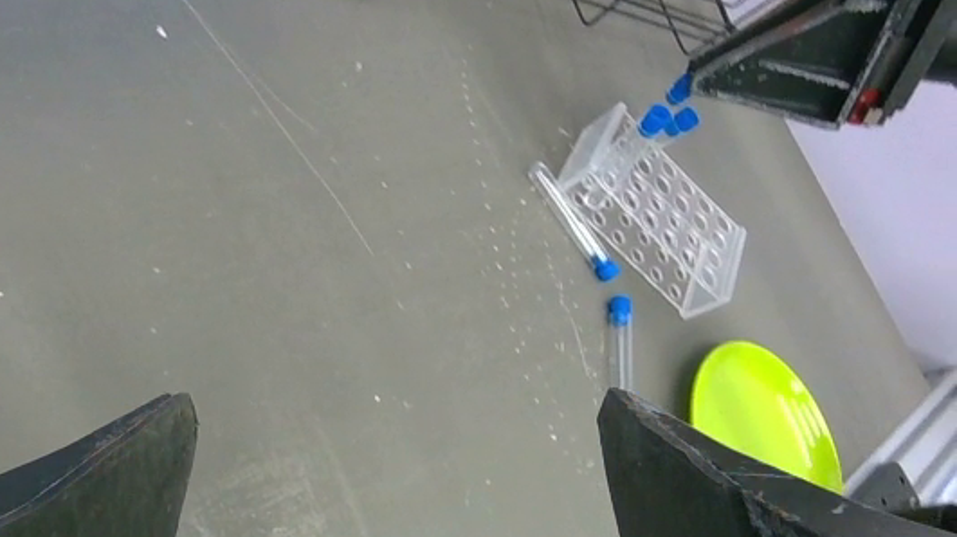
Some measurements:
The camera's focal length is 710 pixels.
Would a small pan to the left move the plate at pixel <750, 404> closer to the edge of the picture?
Yes.

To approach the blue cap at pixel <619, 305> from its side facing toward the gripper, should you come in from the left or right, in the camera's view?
Left.

